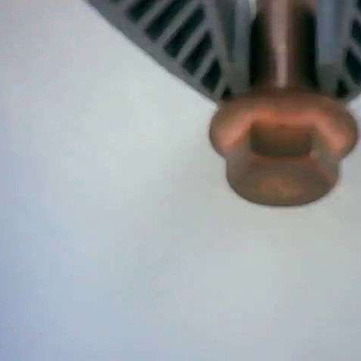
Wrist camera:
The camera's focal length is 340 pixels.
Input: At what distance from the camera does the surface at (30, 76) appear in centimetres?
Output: 13.5 centimeters
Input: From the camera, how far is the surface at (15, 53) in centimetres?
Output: 13.2 centimeters
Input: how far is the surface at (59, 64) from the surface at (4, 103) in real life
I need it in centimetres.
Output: 2.6 centimeters
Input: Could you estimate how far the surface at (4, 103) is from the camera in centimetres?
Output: 13.5 centimeters
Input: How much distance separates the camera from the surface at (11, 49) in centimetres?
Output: 13.2 centimeters
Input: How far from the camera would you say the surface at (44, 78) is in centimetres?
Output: 13.5 centimeters
